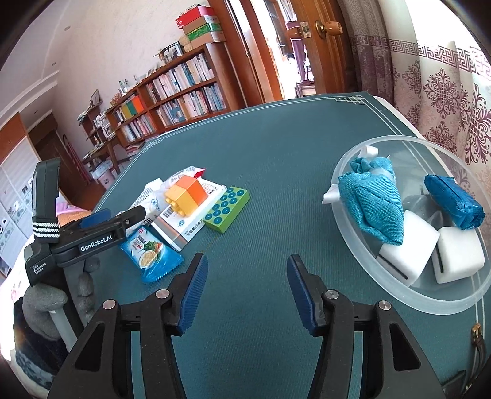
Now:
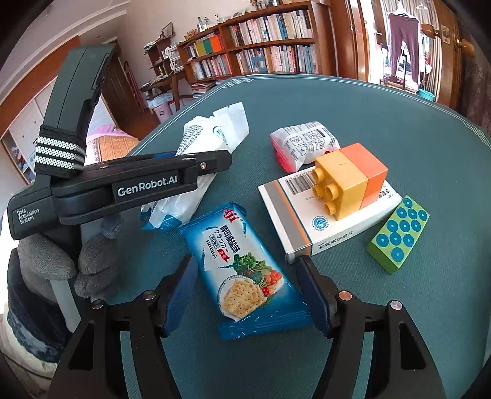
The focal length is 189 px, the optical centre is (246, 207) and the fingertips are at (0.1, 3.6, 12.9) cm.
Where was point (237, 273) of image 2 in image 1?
[145, 250]
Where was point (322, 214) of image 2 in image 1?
[182, 218]
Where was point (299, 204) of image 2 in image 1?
[172, 218]
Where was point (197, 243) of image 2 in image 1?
[128, 248]
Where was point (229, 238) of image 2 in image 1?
[141, 239]
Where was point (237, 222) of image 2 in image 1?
[143, 232]
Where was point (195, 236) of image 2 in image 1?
[127, 245]
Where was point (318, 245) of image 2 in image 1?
[184, 233]
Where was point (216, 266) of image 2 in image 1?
[136, 252]
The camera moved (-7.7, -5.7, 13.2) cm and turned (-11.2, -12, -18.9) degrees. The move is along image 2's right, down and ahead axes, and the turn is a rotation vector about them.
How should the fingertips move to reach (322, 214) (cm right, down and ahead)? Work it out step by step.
In image 1: (182, 218)
Lens distortion: too large to triangulate
Estimated depth ≈ 11.5 cm
Right of the camera ≈ 4.9 cm
Down from the camera ≈ 0.4 cm
Offset = (right, down, depth) − fingertips = (4.9, 0.4, 11.5) − (0.1, 3.6, 12.9) = (4.8, -3.2, -1.4) cm
Would the fingertips close on that exact spot? no
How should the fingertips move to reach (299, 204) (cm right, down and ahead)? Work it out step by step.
In image 1: (172, 218)
Lens distortion: too large to triangulate
Estimated depth ≈ 12.5 cm
Right of the camera = (x − centre x) × depth / focal length = (299 − 246) × 12.5 / 189 = 3.5 cm
Down from the camera = (y − centre y) × depth / focal length = (204 − 207) × 12.5 / 189 = -0.2 cm
Offset = (right, down, depth) − fingertips = (3.5, -0.2, 12.5) − (0.1, 3.6, 12.9) = (3.4, -3.8, -0.4) cm
Would the fingertips close on that exact spot? no
